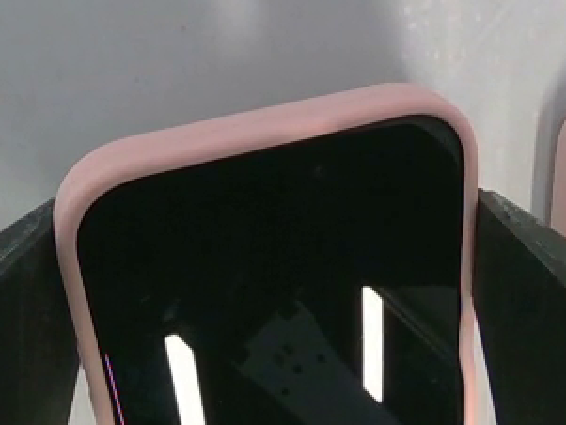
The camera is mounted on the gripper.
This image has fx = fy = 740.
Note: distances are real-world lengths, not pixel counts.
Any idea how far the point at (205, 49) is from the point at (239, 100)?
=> 0.5 in
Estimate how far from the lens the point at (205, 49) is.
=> 5.7 in
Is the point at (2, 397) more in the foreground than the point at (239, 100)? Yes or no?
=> yes
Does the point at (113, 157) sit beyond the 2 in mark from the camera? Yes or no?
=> yes
